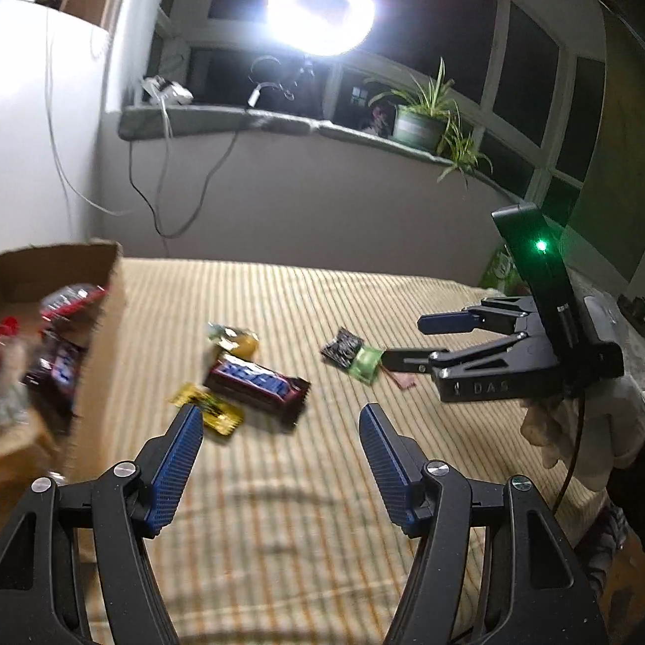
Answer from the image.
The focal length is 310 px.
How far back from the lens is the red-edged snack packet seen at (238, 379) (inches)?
Roughly 8.4 inches from the viewpoint.
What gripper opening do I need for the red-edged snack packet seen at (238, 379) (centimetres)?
2.9 centimetres or so.
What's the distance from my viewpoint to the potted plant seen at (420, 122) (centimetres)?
It's about 59.2 centimetres away.
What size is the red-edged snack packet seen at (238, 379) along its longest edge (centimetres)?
around 7.4 centimetres
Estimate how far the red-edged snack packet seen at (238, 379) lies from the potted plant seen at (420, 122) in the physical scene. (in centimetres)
Approximately 78.7 centimetres.
